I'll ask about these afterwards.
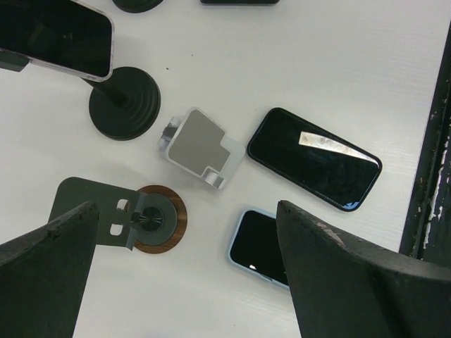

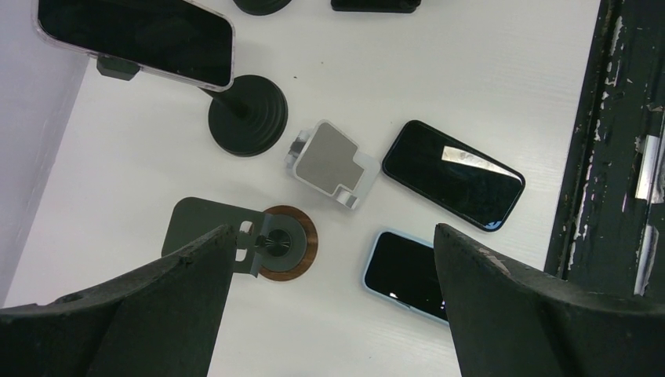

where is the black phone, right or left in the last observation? right
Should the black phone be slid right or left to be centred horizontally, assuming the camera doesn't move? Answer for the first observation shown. left
